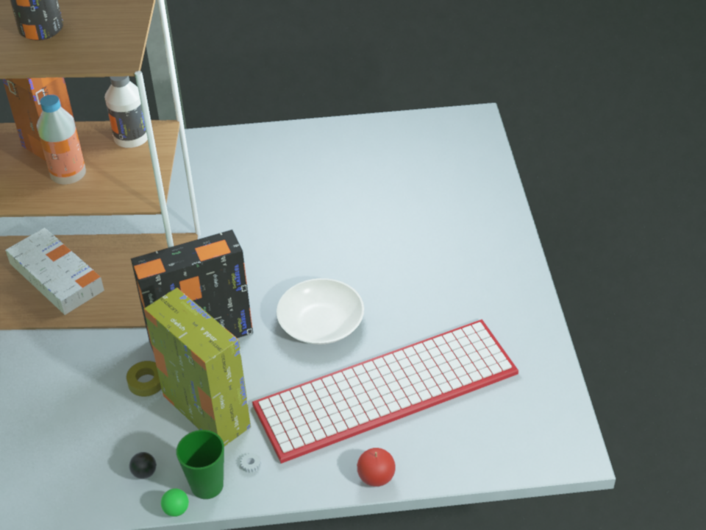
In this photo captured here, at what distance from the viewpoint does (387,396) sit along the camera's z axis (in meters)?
1.938

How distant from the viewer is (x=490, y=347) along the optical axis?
2.009m

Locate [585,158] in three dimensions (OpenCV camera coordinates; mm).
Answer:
(674, -308, 3385)

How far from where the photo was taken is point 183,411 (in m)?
1.932

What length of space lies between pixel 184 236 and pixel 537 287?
67.4 centimetres

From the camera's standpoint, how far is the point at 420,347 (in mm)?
2012

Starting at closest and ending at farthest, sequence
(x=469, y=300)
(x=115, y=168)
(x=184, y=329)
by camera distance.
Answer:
1. (x=184, y=329)
2. (x=115, y=168)
3. (x=469, y=300)

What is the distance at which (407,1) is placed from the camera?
13.074 feet

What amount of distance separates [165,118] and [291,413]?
163.8 cm

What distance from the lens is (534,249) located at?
2.197 metres

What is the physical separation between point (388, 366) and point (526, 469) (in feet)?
0.966

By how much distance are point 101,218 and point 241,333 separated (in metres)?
0.433

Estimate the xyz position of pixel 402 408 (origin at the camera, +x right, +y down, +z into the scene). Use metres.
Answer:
(0.082, 0.237, 1.923)

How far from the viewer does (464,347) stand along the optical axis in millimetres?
2009

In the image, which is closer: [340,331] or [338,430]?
[338,430]

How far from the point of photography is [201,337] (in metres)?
1.771

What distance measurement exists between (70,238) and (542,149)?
163.5 centimetres

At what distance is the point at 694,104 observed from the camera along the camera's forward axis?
3553mm

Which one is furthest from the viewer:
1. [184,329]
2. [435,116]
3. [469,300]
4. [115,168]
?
[435,116]

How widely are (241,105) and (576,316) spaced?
4.184 ft

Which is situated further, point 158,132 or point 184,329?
point 158,132

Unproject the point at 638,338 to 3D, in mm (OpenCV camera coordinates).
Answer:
(709, 182, 2899)
